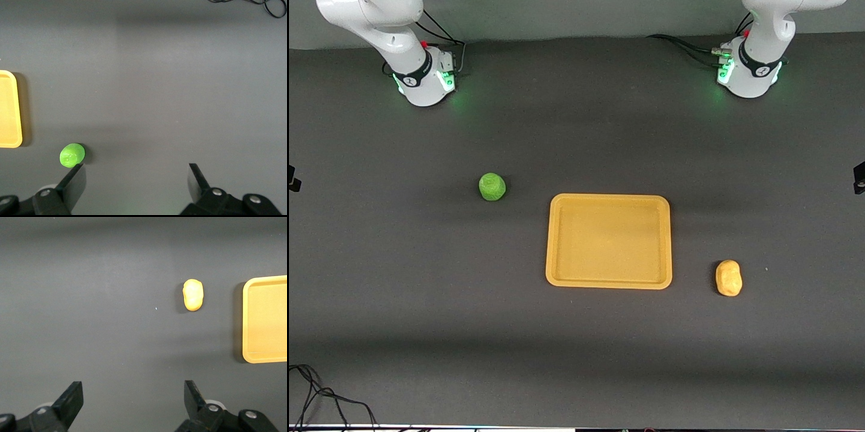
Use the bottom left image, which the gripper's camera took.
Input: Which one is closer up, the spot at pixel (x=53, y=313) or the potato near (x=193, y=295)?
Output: potato near (x=193, y=295)
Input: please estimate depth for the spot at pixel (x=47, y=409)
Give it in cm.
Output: 10.7
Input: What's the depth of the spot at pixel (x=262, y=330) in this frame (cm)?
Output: 54.8
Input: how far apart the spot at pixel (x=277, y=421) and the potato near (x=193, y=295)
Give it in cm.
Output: 53.7
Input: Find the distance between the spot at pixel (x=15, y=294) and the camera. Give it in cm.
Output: 57.1
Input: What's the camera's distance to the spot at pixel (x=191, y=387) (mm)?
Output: 133
